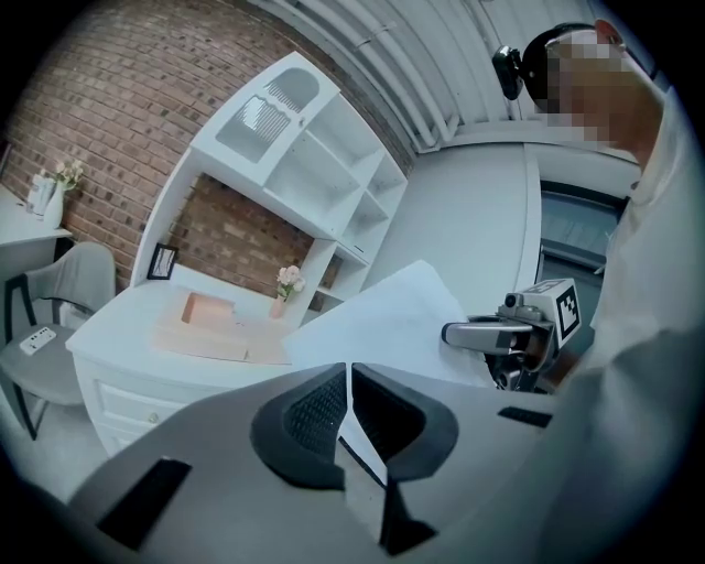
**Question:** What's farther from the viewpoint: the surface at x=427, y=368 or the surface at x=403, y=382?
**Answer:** The surface at x=427, y=368

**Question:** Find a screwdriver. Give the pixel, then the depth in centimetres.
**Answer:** No screwdriver visible

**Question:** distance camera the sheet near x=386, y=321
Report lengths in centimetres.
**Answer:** 18.0cm

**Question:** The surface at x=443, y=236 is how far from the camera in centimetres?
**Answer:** 107.2cm

